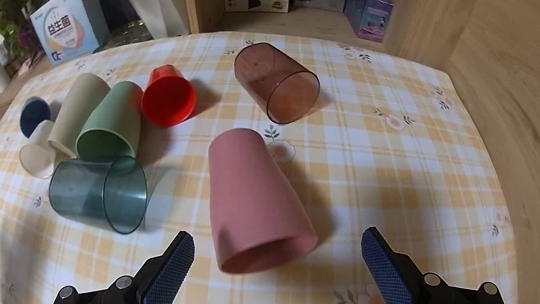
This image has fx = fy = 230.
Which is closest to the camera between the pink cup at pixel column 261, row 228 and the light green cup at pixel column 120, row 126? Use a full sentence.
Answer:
Of the pink cup at pixel column 261, row 228 and the light green cup at pixel column 120, row 126, the one in front from the camera's view is the pink cup.
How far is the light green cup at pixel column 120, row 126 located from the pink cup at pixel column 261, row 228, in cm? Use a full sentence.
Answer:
The vector from the light green cup at pixel column 120, row 126 to the pink cup at pixel column 261, row 228 has a length of 17.0 cm.
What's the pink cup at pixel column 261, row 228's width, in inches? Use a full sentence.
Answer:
A gripper closing on the pink cup at pixel column 261, row 228 needs an opening of about 2.4 in.
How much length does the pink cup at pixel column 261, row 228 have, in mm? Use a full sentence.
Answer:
The actual length of the pink cup at pixel column 261, row 228 is close to 119 mm.
